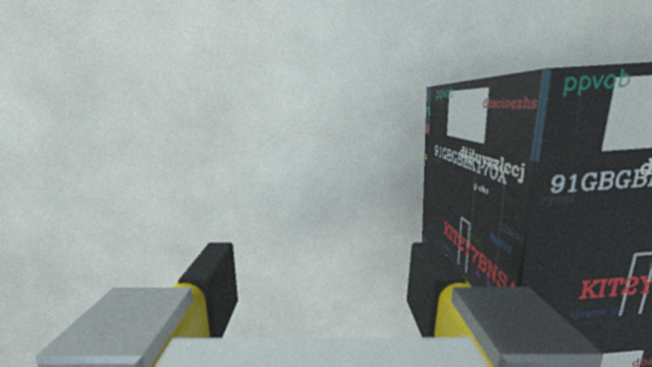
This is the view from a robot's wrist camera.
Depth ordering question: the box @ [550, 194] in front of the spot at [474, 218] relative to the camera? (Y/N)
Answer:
Y
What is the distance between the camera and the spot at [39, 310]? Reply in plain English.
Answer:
Looks like 17.5 cm.
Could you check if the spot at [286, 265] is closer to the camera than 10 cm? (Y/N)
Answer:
N
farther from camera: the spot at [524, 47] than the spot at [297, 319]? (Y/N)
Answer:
N
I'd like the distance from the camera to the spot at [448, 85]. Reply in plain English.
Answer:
Estimated at 12.6 cm.
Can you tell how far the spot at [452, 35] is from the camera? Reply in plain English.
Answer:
Approximately 14.5 cm.
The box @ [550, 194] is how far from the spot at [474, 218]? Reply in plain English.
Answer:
3.3 cm
